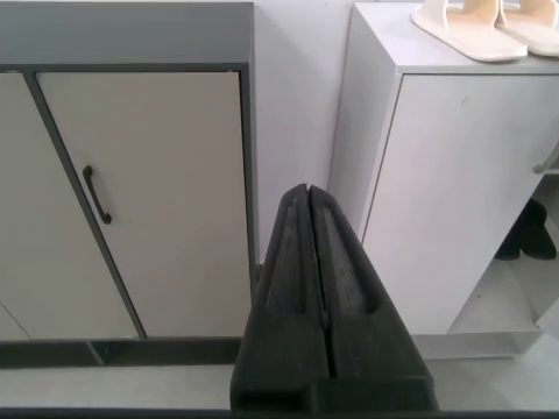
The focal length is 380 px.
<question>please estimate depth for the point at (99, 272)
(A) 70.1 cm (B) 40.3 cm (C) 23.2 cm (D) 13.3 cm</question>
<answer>A</answer>
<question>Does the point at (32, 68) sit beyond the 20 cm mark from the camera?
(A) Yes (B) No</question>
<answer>A</answer>
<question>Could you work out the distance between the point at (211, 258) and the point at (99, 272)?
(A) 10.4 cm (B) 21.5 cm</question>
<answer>B</answer>
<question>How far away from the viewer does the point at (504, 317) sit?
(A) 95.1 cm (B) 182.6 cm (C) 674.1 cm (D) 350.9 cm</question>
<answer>A</answer>
